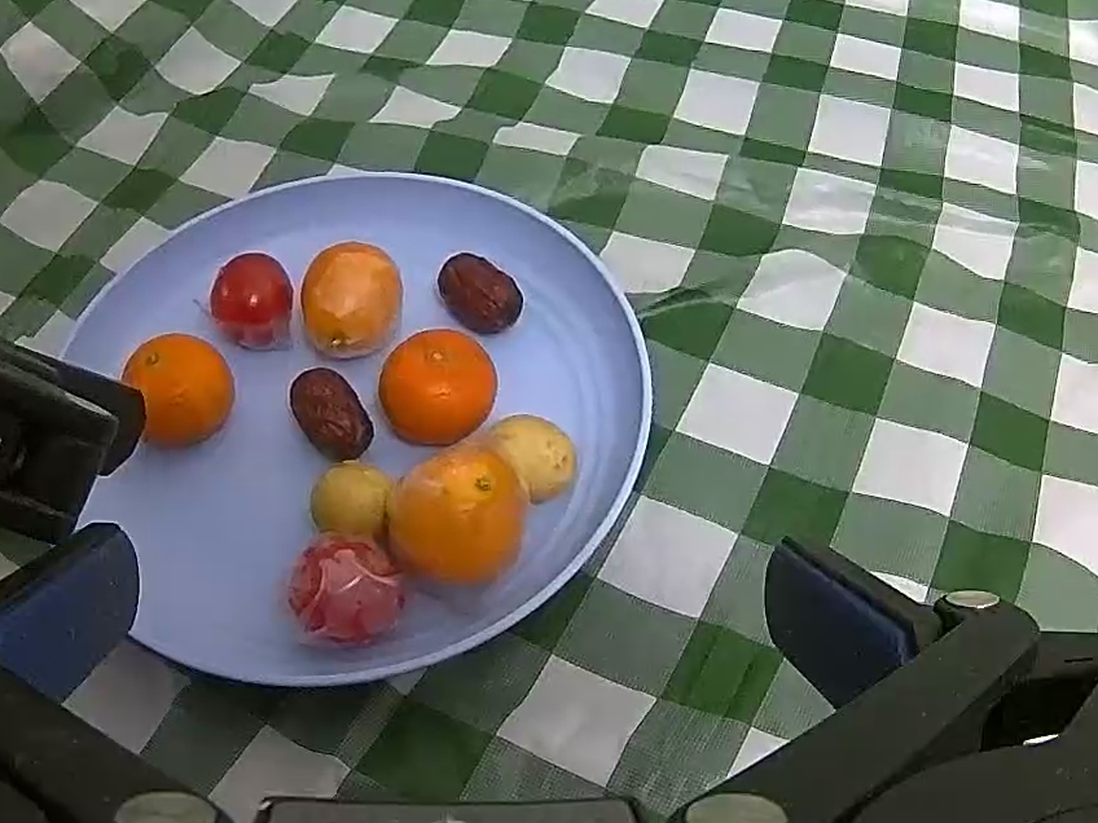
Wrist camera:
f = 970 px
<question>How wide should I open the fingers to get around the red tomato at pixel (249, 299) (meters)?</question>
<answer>0.030 meters</answer>
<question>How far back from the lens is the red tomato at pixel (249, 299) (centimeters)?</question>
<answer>33.4 centimeters</answer>
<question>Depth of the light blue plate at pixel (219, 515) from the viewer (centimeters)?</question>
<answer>29.7 centimeters</answer>
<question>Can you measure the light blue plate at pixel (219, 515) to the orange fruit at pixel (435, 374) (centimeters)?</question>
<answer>8.3 centimeters</answer>
